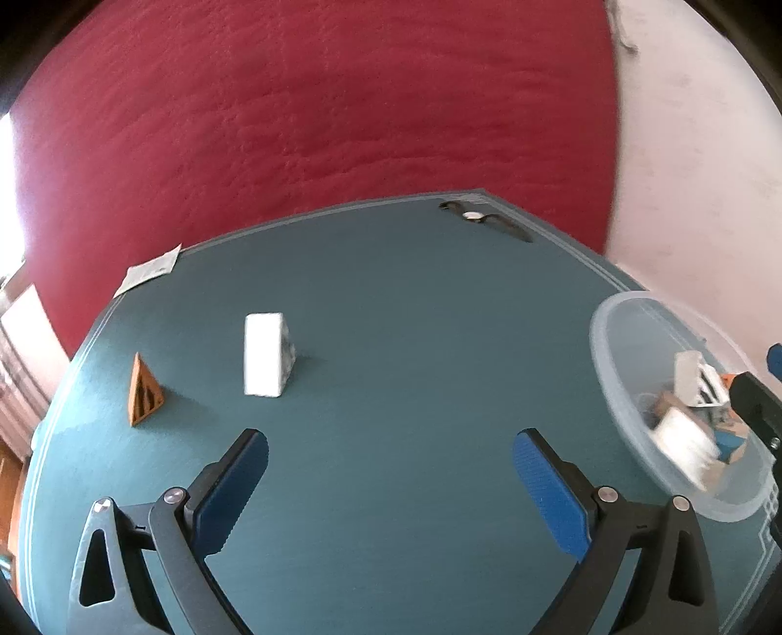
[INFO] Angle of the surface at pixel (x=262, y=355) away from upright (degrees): 46
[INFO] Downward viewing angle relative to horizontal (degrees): 38
